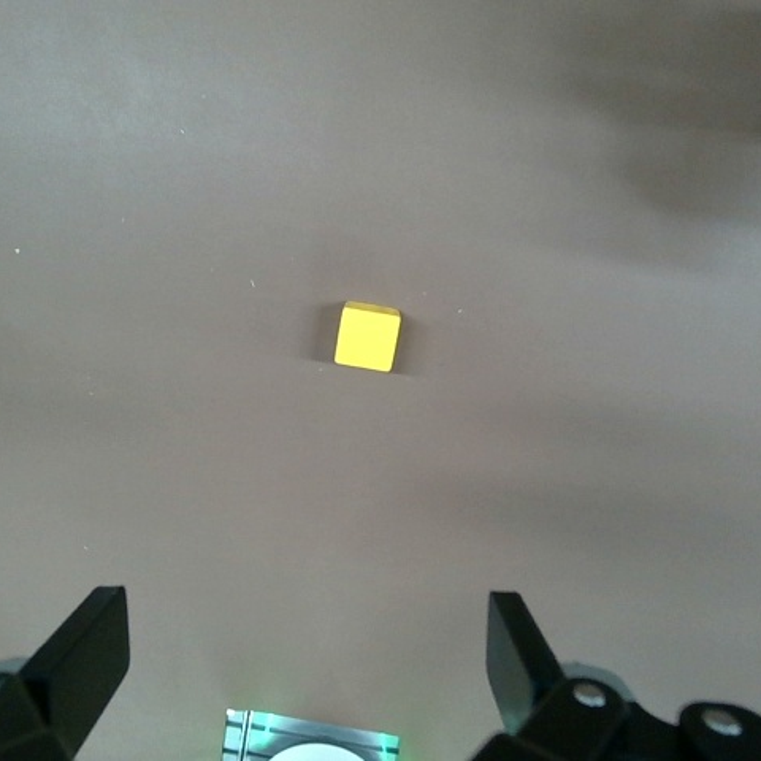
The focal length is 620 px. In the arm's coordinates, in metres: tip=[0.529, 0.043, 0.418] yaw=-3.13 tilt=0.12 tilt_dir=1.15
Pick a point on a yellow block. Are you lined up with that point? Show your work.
Yellow block: at (370, 325)
Spot straight below the gripper: (358, 355)
Error right in the picture ≈ 0.010 m
Error up in the picture ≈ 0.026 m
Picture right, in the arm's axes = (cos(yaw), sin(yaw)) = (cos(-3.13), sin(-3.13)) = (-1.000, -0.012)
Picture up, in the arm's axes = (-sin(yaw), cos(yaw)) = (0.012, -1.000)
Move = error right × picture right + error up × picture up = 0.010 × (-1.000, -0.012) + 0.026 × (0.012, -1.000) = (-0.010, -0.026) m
Goal = tip + move = (0.529, 0.043) + (-0.010, -0.026) = (0.519, 0.017) m
Distance to move = √((-0.010)² + (-0.026)²) = 0.028 m
Lined up (within 0.02 m)? 0.028 ≥ 0.02, so no
